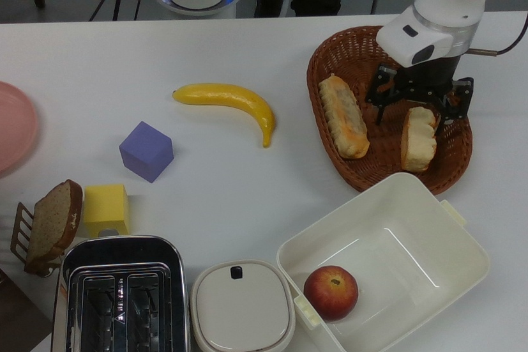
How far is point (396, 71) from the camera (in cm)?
84.6
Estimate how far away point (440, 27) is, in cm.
72.0
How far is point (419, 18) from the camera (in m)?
0.734
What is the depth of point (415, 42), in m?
0.728
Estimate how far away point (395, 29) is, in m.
0.744
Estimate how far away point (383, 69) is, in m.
0.845
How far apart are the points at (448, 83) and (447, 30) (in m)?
0.117
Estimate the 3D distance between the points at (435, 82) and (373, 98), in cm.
10.5
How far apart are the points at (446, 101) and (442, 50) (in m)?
0.145
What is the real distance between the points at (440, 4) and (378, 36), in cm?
8.6
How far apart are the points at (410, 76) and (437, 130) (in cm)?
13.2
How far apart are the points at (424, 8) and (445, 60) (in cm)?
8.4
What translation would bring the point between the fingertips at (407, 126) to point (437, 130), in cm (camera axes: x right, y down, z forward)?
4.1, 1.0, -1.8
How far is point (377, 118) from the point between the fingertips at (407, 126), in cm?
5.1
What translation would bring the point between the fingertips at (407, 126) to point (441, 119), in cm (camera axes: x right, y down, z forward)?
4.0, -0.3, -4.1
